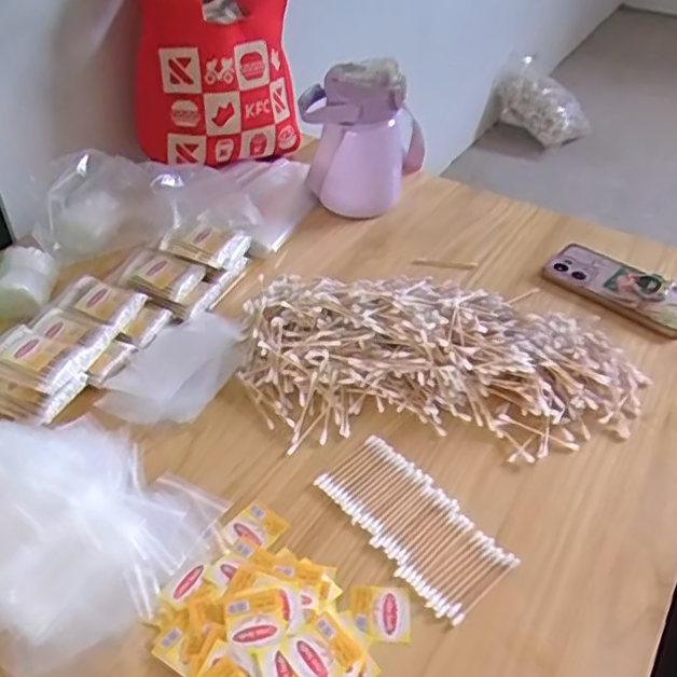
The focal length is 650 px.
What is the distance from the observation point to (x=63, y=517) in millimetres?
478

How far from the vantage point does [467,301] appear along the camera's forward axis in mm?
655

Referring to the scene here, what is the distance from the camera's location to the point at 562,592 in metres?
0.469

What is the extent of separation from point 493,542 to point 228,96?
0.638m

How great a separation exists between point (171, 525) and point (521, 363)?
1.069 ft

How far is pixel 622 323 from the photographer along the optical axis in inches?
26.80

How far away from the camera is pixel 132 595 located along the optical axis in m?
0.460

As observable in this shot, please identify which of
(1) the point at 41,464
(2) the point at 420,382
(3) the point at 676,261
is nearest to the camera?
(1) the point at 41,464

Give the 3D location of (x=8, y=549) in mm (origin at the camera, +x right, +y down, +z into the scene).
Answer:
(-235, 150, 464)

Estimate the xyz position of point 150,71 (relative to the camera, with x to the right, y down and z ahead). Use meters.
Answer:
(-0.242, -0.343, 0.838)

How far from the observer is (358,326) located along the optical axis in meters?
0.624

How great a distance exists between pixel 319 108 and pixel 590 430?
504 mm

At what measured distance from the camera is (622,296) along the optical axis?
69.5 centimetres

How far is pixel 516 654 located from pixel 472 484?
0.139 meters

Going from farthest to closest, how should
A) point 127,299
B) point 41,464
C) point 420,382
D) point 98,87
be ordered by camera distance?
point 98,87 → point 127,299 → point 420,382 → point 41,464

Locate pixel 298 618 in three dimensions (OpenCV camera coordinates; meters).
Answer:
(-0.028, 0.194, 0.451)

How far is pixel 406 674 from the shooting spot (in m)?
0.433

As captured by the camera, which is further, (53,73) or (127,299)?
(53,73)

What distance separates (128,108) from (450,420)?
0.607 metres

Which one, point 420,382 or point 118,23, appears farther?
point 118,23

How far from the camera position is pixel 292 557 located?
1.603ft

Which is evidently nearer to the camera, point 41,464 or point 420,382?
point 41,464

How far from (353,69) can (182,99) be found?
225 mm
